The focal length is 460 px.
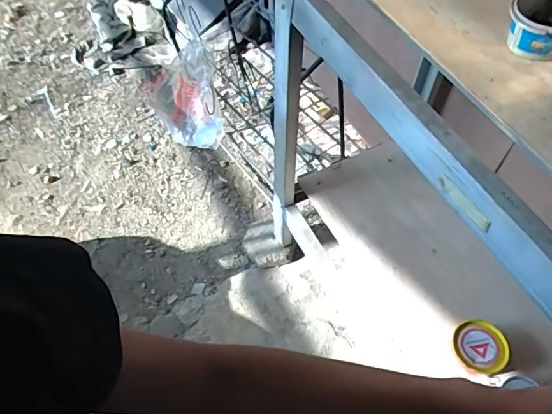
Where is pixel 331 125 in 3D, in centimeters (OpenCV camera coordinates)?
(24.1, -35.2, 196.9)

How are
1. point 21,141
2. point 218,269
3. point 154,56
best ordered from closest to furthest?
point 218,269, point 21,141, point 154,56

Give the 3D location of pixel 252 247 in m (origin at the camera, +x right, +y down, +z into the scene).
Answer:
(-0.093, 0.157, 1.768)

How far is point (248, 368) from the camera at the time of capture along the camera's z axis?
1.343ft

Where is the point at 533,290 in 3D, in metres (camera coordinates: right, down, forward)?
(0.332, 0.108, 0.587)

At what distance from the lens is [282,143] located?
4.543 ft

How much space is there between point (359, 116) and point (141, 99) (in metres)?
1.342

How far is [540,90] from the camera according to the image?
0.633 metres

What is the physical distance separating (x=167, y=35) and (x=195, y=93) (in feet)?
4.125

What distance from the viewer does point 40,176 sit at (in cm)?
209.0

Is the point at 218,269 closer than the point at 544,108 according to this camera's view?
No

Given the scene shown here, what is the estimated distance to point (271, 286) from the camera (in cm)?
168.5

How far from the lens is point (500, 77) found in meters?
0.655

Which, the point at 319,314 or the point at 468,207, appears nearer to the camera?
the point at 468,207

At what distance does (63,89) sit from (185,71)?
4.221 feet

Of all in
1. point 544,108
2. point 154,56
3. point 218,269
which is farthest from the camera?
point 154,56

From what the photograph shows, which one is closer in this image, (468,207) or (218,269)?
(468,207)

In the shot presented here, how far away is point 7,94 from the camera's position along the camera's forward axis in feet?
7.868

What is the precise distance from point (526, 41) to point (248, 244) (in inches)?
51.31

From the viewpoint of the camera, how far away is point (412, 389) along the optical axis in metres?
0.426

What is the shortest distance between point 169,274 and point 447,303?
1.024 meters

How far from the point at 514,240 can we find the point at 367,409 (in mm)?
316

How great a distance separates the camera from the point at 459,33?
0.692m
